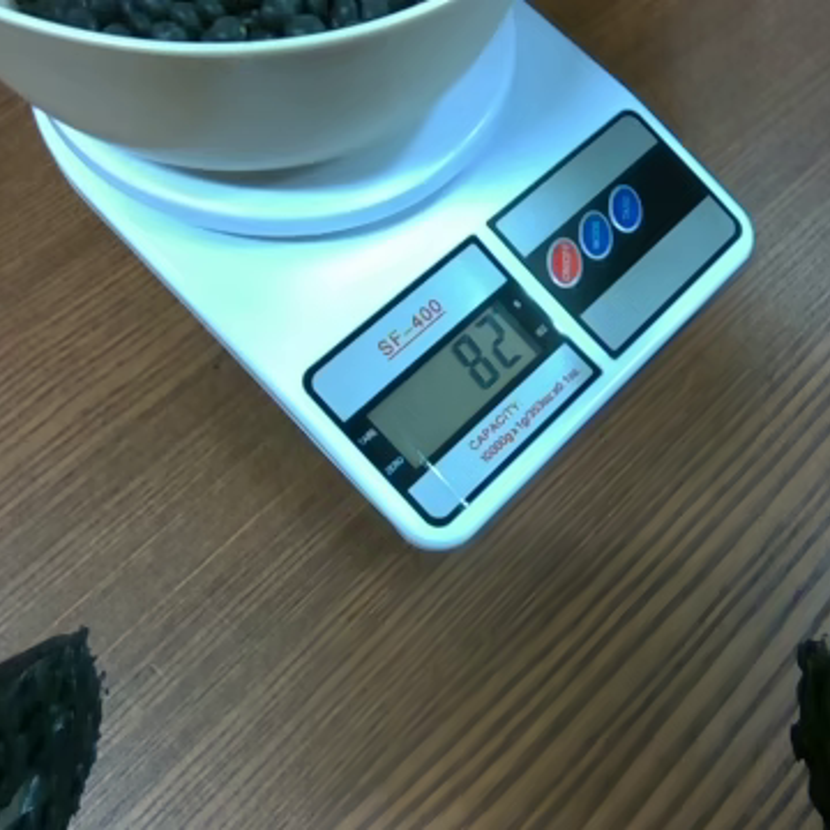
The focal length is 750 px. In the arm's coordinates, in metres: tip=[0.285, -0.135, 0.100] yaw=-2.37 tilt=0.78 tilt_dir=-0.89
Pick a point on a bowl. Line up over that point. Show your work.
Bowl: at (257, 104)
Going straight down, the gripper lands at: (417, 671)
Gap right in the image ≈ -0.040 m
Gap up in the image ≈ 0.107 m
Image right, in the arm's axes = (cos(yaw), sin(yaw)) = (cos(-2.37), sin(-2.37)) = (-0.717, -0.697)
Image up, in the arm's axes = (-sin(yaw), cos(yaw)) = (0.697, -0.717)
Move = gap right × image right + gap up × image up = -0.040 × (-0.717, -0.697) + 0.107 × (0.697, -0.717) = (0.103, -0.049) m
New position = tip + move = (0.285, -0.135) + (0.103, -0.049) = (0.388, -0.184) m
Distance to move = √(0.103² + (-0.049)²) = 0.114 m
Lined up to begin with (within 0.02 m)? 0.114 ≥ 0.02, so no
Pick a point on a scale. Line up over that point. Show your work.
Scale: at (646, 220)
Going straight down, the gripper lands at: (417, 671)
Gap right in the image ≈ 0.067 m
Gap up in the image ≈ 0.135 m
Image right, in the arm's axes = (cos(yaw), sin(yaw)) = (cos(-2.37), sin(-2.37)) = (-0.717, -0.697)
Image up, in the arm's axes = (-sin(yaw), cos(yaw)) = (0.697, -0.717)
Move = gap right × image right + gap up × image up = 0.067 × (-0.717, -0.697) + 0.135 × (0.697, -0.717) = (0.046, -0.143) m
New position = tip + move = (0.285, -0.135) + (0.046, -0.143) = (0.331, -0.278) m
Distance to move = √(0.046² + (-0.143)²) = 0.150 m
Lined up to begin with (within 0.02 m)? 0.150 ≥ 0.02, so no
